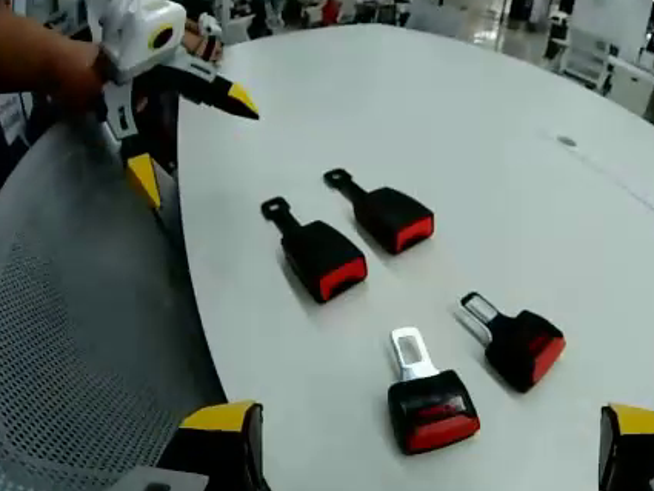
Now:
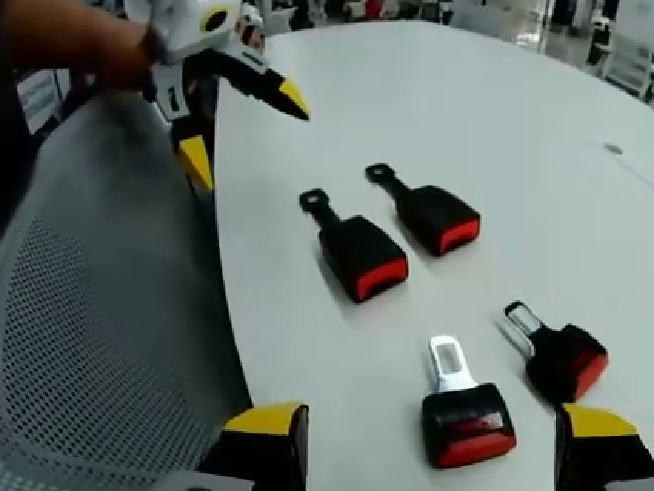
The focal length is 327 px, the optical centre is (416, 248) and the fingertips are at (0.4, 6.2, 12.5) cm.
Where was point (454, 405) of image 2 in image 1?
[418, 392]
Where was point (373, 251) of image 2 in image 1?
[333, 253]
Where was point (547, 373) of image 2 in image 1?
[505, 357]
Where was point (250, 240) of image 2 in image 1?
[215, 250]
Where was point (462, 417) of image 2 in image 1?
[426, 403]
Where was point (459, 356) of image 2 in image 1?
[420, 346]
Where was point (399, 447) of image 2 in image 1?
[368, 435]
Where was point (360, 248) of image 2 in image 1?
[321, 251]
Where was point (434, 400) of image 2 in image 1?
[399, 389]
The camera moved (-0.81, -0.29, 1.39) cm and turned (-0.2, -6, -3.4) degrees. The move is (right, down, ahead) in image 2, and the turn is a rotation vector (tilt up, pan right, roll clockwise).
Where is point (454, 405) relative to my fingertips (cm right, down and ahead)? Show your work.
Match in image 1: (418, 392)
Lens distortion: too large to triangulate
Estimated depth ≈ 18.4 cm
Right of the camera ≈ 2.3 cm
Down from the camera ≈ 9.7 cm
From the fingertips = (right, down, depth) - fingertips = (2.3, 9.7, 18.4) - (0.4, 6.2, 12.5) = (1.9, 3.5, 5.9) cm
Between the fingers? no
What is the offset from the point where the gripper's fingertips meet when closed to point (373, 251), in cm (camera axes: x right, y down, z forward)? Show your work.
Match in image 1: (333, 253)
Lens distortion: small
Corrected for the turn = (333, 253) rotated by (0.2, 6, 3.4) degrees = (369, 248)
Shift in x = 369 - 373 = -4 px, too small to triangulate
Estimated depth ≈ 25.6 cm
Right of the camera = (x - centre x) * depth / focal length = (373 - 416) * 25.6 / 327 = -3.4 cm
Down from the camera = (y - centre y) * depth / focal length = (251 - 248) * 25.6 / 327 = 0.2 cm
From the fingertips = (right, down, depth) - fingertips = (-3.4, 0.2, 25.6) - (0.4, 6.2, 12.5) = (-3.8, -6.0, 13.1) cm
Between the fingers? no
